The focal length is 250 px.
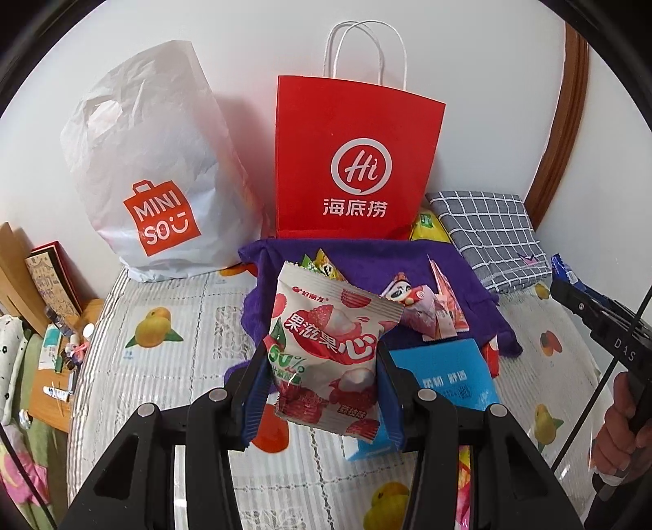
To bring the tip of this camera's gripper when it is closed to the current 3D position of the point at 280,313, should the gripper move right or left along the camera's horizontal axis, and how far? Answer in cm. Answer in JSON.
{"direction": "left", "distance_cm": 1.8}

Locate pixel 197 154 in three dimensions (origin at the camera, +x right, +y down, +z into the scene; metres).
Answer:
(-0.133, -0.139, 0.220)

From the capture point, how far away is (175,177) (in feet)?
0.74

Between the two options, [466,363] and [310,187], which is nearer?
[466,363]

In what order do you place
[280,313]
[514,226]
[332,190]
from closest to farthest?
[280,313] → [332,190] → [514,226]

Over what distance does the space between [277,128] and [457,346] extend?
12.34 inches

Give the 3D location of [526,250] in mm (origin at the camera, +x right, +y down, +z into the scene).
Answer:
(488, -79, 444)

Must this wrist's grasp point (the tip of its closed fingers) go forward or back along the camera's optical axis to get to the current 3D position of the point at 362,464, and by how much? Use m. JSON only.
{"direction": "forward", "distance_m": 0.055}

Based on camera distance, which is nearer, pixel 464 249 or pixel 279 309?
pixel 279 309

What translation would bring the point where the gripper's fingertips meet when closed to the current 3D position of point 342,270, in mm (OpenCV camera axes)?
(32, -53, 242)

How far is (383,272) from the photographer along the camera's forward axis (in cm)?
37.9

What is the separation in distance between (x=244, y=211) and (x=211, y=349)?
0.18 metres

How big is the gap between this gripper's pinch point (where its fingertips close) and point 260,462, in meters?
0.15

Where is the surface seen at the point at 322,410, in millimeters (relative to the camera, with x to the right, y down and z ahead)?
(1, 56, 100)

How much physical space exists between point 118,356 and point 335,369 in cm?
29.8

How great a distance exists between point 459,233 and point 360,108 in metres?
0.28

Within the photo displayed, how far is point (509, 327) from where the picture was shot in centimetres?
26.9

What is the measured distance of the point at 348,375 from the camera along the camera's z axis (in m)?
0.10

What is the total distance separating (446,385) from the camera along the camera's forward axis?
0.19m

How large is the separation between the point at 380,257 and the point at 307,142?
0.697 ft

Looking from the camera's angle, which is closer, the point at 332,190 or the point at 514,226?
the point at 332,190

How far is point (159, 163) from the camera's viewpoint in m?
0.21

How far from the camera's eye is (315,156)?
28.5 cm

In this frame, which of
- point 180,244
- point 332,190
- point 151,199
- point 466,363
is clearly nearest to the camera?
point 466,363

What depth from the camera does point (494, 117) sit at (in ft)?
1.13

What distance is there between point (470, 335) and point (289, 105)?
1.225ft

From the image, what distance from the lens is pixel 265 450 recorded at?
0.622 feet
